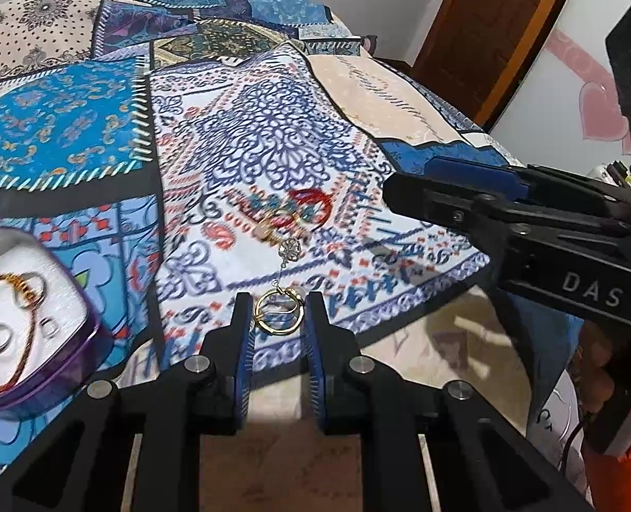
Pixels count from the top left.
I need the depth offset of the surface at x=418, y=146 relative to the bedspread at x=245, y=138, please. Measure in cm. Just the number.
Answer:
7.7
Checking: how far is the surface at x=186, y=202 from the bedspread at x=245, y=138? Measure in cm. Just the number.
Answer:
5.6
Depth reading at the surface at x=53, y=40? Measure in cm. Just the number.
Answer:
29.4
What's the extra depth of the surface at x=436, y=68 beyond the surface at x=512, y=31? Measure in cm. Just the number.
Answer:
58.6
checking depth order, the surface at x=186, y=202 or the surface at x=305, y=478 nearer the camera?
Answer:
surface at x=305, y=478
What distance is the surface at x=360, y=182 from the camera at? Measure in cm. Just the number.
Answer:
19.6
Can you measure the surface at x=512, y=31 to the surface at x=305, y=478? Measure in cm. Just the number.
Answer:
201.7
